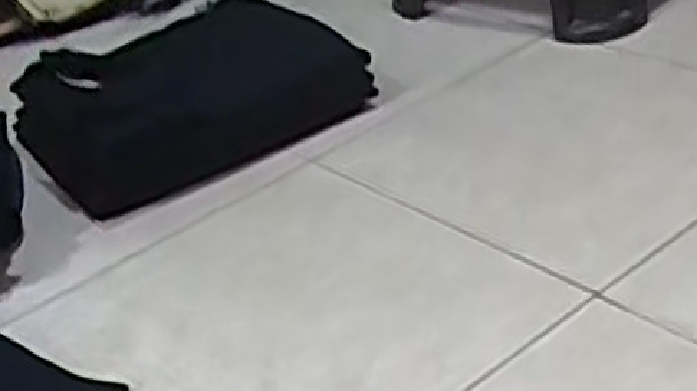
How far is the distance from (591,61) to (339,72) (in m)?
0.31

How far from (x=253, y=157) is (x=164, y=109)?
113 millimetres

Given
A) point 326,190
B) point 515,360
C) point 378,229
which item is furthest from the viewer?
point 326,190

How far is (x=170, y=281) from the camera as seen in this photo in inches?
39.47

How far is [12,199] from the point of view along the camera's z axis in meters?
1.05

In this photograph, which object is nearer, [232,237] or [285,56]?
[232,237]

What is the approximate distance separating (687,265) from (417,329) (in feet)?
0.76

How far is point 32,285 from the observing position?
1.02 meters

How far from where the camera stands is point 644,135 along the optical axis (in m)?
1.05

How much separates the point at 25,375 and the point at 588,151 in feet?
1.86

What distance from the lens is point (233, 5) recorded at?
123.4 centimetres

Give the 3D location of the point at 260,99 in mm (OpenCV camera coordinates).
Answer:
(-99, -108, 1224)

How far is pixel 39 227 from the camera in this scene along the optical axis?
1.08m

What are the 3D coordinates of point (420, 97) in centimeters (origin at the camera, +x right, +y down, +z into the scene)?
(7.8, -10.7, 117.0)

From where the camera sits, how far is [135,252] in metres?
1.07

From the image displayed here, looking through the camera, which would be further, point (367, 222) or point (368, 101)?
point (368, 101)

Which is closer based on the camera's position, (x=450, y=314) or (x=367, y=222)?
(x=450, y=314)

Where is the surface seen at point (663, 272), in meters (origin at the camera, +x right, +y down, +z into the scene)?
(0.259, 0.063, 0.877)

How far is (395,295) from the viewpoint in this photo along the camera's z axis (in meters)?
0.94

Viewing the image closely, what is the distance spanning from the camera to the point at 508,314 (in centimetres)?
89.9

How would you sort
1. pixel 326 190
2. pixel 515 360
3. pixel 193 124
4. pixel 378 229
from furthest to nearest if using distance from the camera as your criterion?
pixel 193 124
pixel 326 190
pixel 378 229
pixel 515 360

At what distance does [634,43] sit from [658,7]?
58mm

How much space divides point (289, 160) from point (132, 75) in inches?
7.86
